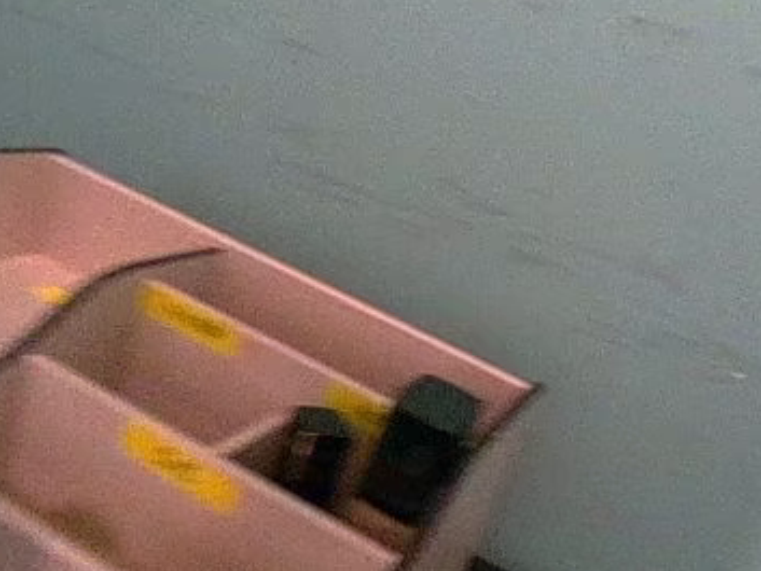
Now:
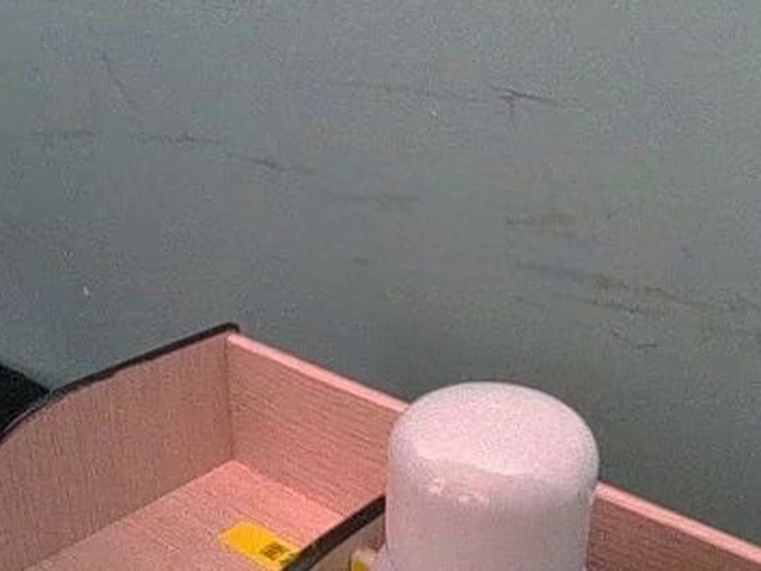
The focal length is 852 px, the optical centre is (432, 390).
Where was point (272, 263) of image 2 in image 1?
[79, 129]
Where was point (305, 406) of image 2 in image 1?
[106, 213]
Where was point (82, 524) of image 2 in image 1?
out of view
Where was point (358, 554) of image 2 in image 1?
[151, 283]
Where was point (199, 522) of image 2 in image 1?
[11, 280]
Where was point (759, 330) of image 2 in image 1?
[411, 223]
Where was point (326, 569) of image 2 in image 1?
[126, 280]
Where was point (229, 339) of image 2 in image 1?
[54, 159]
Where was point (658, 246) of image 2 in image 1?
[359, 161]
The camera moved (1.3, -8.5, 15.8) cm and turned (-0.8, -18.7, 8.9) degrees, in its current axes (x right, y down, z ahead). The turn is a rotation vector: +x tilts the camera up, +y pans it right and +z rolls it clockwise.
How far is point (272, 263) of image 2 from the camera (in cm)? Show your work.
In image 1: (79, 129)
Lens distortion: small
Corrected for the turn = (79, 129) rotated by (0.8, 18.7, -8.9) degrees = (340, 170)
Shift in y = 170 − 263 = -93 px
Pixels from centre = 170 − 390 = -220 px
Depth = (focal length × move down − pixels from centre × move ahead) ÷ shift = (852 × (-8.5) − (-220) × 15.8) ÷ (-93) = (-7242 − (-3476)) ÷ (-93) = -3766 ÷ (-93) = 40.5 cm
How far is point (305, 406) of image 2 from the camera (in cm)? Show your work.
In image 1: (106, 213)
Lens distortion: small
Corrected for the turn = (106, 213) rotated by (0.8, 18.7, -8.9) degrees = (375, 242)
Shift in y = 242 − 406 = -164 px
Pixels from centre = 242 − 390 = -148 px
Depth = (focal length × move down − pixels from centre × move ahead) ÷ shift = (852 × (-8.5) − (-148) × 15.8) ÷ (-164) = (-7242 − (-2338.4)) ÷ (-164) = -4903.6 ÷ (-164) = 29.9 cm
